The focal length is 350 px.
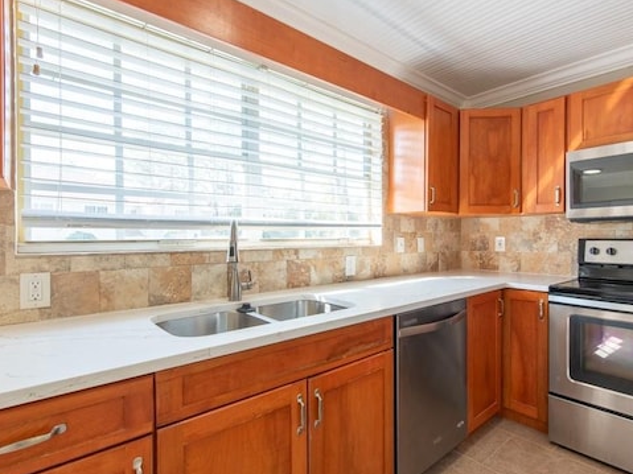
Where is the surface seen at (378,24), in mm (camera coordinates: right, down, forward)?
(365, -1231, 2026)

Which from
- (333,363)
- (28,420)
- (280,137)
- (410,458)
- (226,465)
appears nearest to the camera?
(28,420)

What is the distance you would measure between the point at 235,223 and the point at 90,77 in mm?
803

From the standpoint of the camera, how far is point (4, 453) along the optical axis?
0.77m

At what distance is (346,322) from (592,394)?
1.56m

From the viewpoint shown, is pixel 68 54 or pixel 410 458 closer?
pixel 68 54

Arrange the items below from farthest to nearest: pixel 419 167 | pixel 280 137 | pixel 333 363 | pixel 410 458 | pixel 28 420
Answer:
pixel 419 167, pixel 280 137, pixel 410 458, pixel 333 363, pixel 28 420

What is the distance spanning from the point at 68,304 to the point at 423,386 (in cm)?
158

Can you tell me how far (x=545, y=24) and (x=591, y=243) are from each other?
4.73ft

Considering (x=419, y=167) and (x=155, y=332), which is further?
(x=419, y=167)

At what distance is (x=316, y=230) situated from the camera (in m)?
2.25

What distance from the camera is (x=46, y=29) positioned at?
53.5 inches

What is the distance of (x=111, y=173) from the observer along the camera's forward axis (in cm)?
152

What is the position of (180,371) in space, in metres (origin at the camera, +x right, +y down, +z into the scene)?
(-0.37, 0.37, 1.00)

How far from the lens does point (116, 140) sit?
152 centimetres

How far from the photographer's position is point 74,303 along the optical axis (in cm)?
141

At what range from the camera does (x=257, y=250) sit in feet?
6.27

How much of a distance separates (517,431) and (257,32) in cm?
275

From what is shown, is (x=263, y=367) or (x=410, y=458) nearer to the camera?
(x=263, y=367)

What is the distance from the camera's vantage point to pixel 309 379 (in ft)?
4.24

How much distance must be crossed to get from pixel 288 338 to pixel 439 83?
248 centimetres

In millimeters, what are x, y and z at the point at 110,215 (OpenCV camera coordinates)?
(-850, -88, 1524)

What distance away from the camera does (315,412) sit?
1.31m
